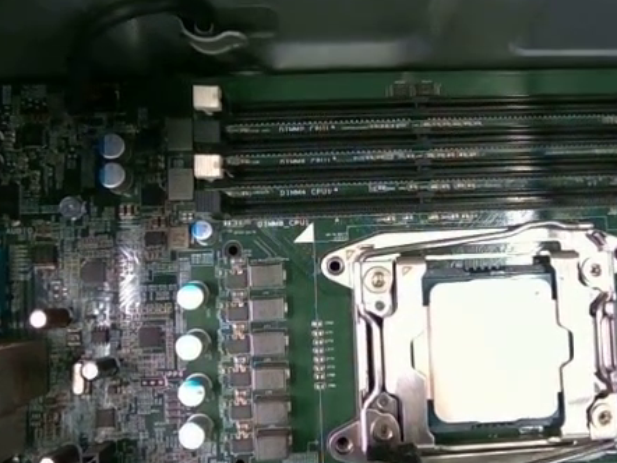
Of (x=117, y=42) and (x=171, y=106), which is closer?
(x=117, y=42)

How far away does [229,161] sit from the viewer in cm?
17.5

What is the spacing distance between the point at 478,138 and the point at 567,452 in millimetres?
103

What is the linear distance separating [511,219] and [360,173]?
0.166 feet

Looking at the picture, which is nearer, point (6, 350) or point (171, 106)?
point (6, 350)

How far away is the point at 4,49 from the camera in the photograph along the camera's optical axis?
6.34 inches

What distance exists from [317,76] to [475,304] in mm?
88

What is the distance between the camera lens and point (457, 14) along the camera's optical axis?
0.150m

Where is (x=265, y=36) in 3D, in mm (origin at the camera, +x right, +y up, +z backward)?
(-12, 57, -165)

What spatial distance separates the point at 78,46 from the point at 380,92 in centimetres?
8.8

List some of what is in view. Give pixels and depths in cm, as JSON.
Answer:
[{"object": "cpu cover", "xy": [388, 321], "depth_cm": 16.8}]

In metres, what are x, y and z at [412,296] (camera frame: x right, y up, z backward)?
(0.032, -0.020, -0.167)

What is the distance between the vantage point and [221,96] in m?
0.165

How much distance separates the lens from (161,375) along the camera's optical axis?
0.173 metres

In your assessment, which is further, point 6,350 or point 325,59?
point 325,59

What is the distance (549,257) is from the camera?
168mm

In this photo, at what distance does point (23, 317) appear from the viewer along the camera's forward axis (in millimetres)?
176

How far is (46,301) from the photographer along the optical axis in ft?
0.578
